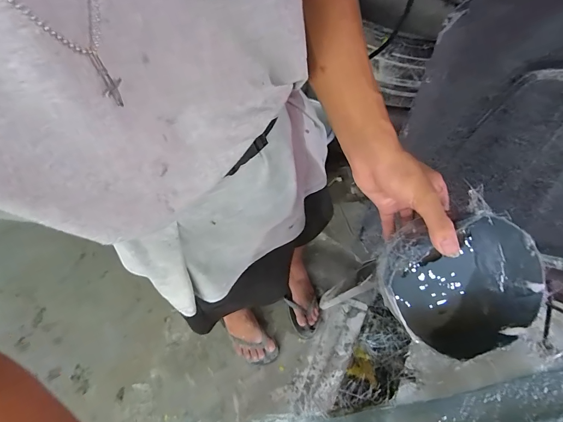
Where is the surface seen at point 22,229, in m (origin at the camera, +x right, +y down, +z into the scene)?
(-0.893, 0.063, 1.222)

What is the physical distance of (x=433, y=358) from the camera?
35.7 cm

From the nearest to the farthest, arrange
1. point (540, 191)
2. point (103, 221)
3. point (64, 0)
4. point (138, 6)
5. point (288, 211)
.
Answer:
point (64, 0)
point (138, 6)
point (103, 221)
point (288, 211)
point (540, 191)

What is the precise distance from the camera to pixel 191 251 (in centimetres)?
41.6

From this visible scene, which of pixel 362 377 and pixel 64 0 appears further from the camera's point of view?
pixel 362 377

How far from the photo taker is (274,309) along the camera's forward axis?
1237 millimetres

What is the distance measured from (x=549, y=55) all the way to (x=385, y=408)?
0.90 m

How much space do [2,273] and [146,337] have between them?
1.549 ft

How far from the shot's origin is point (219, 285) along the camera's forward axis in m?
0.50

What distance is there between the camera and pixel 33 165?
21.6 cm

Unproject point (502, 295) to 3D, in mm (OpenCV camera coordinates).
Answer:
(260, 100, 387)

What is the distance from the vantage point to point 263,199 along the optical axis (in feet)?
1.38

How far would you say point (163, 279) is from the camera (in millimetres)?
440

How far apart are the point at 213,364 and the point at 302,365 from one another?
292mm

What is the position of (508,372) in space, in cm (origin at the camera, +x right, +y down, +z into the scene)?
(22.9, 16.3, 33.2)

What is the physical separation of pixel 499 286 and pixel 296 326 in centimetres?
84.6

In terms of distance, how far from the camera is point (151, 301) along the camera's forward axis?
1.31m

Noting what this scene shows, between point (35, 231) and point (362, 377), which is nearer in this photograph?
point (362, 377)

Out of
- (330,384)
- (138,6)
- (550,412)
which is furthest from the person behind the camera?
(330,384)

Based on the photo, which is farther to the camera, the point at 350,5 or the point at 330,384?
the point at 330,384

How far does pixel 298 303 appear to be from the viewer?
1153 mm

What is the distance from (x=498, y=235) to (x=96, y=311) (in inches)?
48.44

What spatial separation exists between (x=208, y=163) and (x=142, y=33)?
13.1cm
